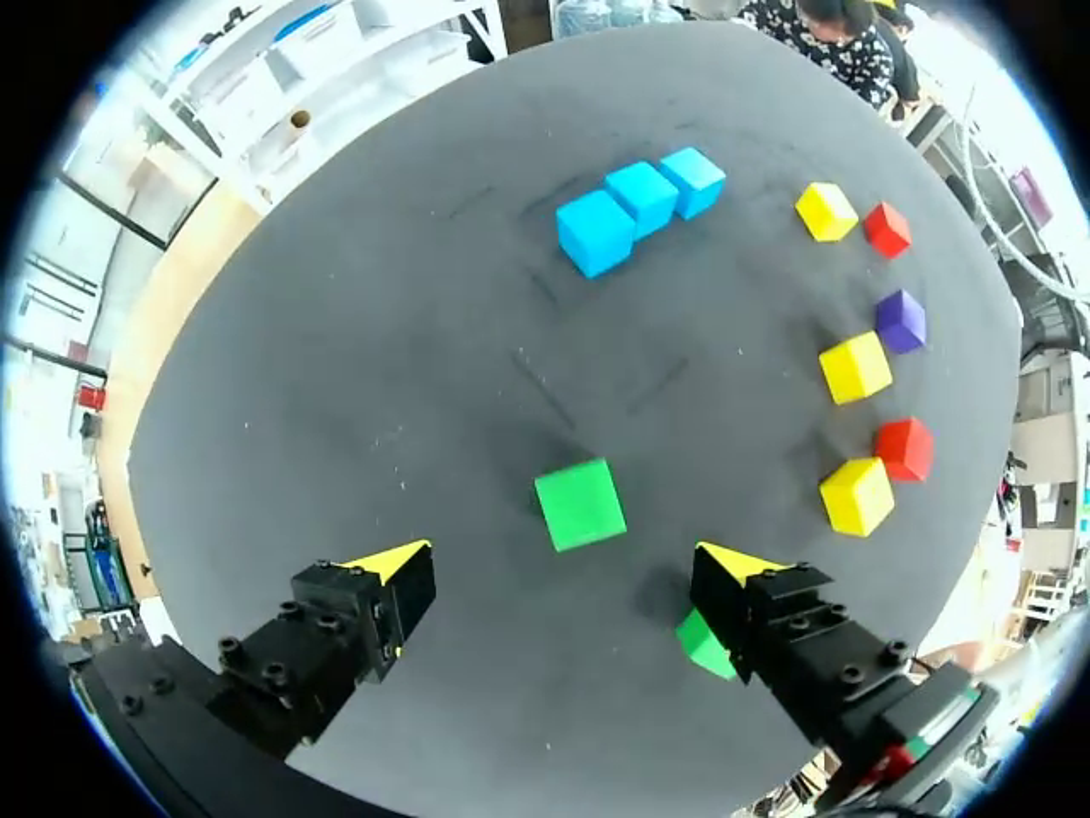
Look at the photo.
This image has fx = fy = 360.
Would moving the end yellow cube at <823, 205> a bit to the right, as the camera sees it, bring it sideways closer to the green cube at <581, 503>?

No.

Would a gripper moving from the green cube at <581, 503> to the end yellow cube at <823, 205> need to go rightward in the frame?

Yes.

